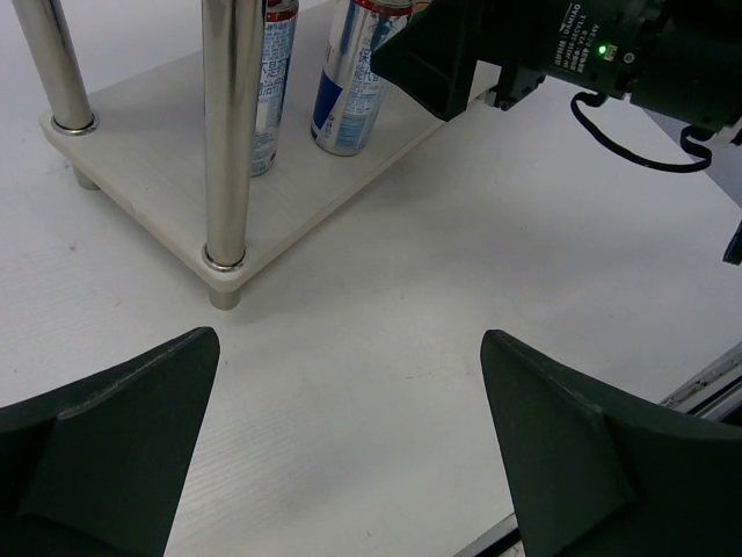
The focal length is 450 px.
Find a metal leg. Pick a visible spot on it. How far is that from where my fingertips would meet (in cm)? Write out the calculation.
Where the fingertips would meet: pixel (349, 337), depth ≈ 14.9 cm
Metal leg: pixel (42, 20), depth ≈ 24.1 cm
Ahead = object depth - fingertip depth = 24.1 - 14.9 = 9.2 cm
Right of the fingertips ≈ -16.9 cm
Down from the fingertips ≈ -16.0 cm
Distance = √(ahead² + right² + down²) = √(9.2² + (-16.9)² + (-16.0)²) = 25.0 cm
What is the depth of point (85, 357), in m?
0.309
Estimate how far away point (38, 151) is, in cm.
37.9
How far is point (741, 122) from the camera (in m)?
0.207
